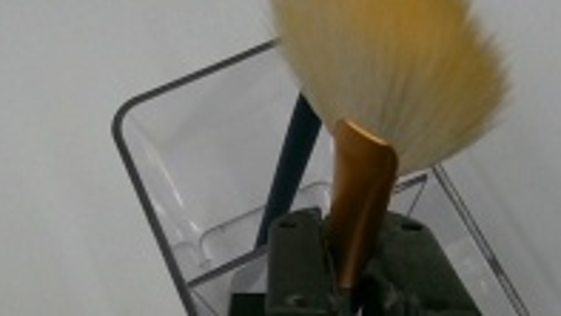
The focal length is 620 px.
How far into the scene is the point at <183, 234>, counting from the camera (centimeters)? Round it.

~24 centimeters.

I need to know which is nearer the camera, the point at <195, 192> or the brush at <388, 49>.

The brush at <388, 49>.

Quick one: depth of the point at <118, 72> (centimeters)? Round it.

~27 centimeters.

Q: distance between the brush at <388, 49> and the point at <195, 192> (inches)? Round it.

~7 inches.

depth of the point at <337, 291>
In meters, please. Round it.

~0.09 meters.

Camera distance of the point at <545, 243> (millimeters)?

~233 millimeters.

